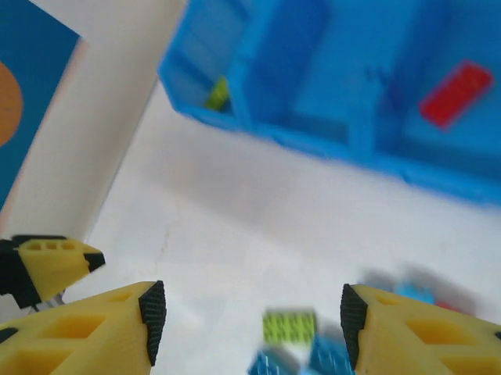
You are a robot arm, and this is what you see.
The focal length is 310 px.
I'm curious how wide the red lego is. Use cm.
3.9 cm
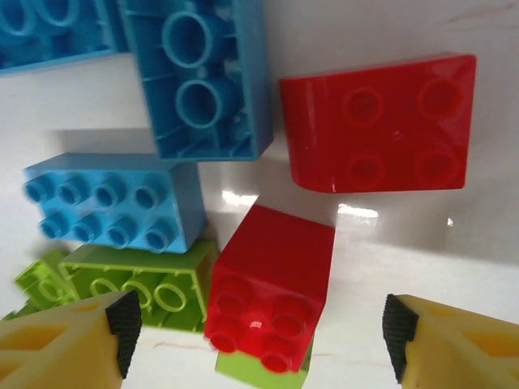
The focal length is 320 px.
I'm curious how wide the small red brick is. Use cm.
3.1 cm
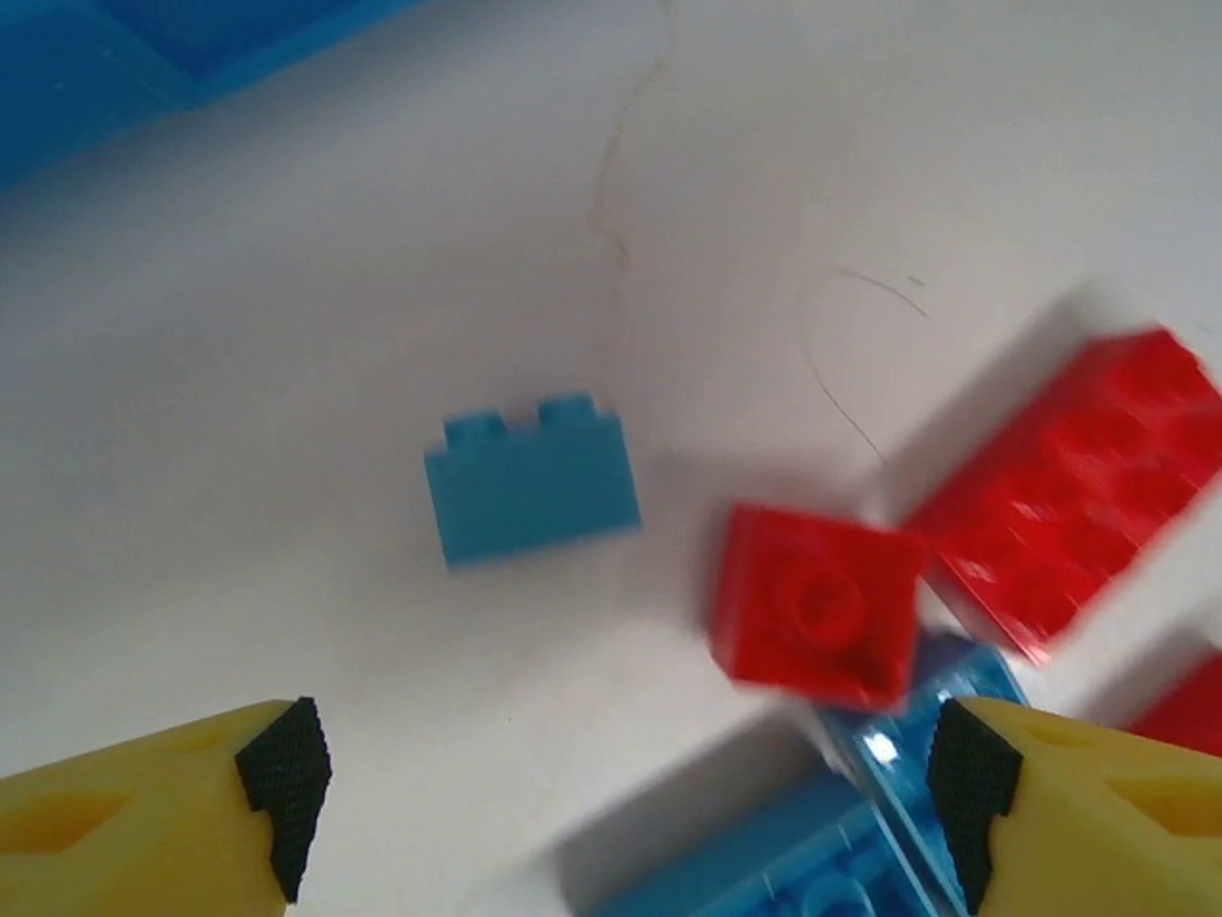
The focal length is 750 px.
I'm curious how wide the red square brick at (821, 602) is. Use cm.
3.8 cm
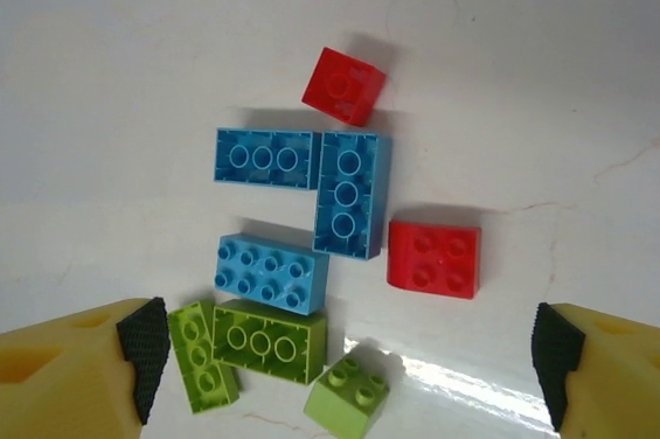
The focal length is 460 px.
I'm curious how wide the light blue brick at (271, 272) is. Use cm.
3.4 cm
